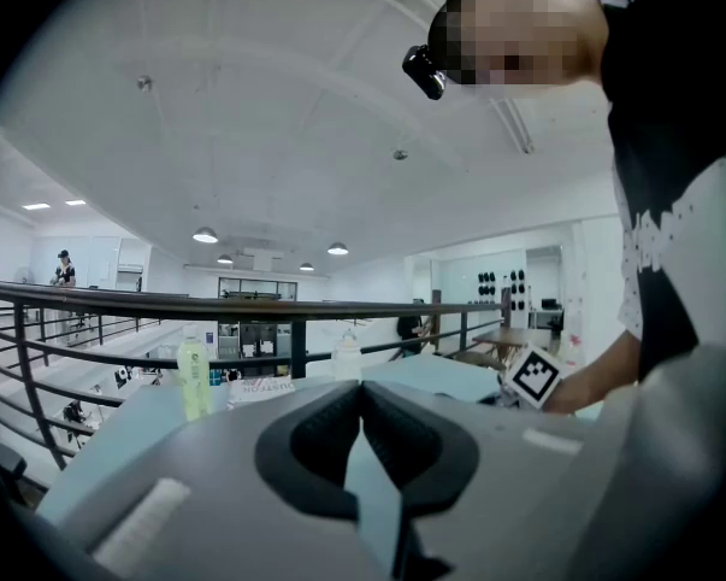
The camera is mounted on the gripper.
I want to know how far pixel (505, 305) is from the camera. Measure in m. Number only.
2.44
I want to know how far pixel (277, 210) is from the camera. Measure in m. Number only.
4.55
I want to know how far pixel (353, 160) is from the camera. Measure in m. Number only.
3.02
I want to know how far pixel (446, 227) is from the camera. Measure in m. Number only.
3.39
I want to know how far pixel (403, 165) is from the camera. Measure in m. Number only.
3.10
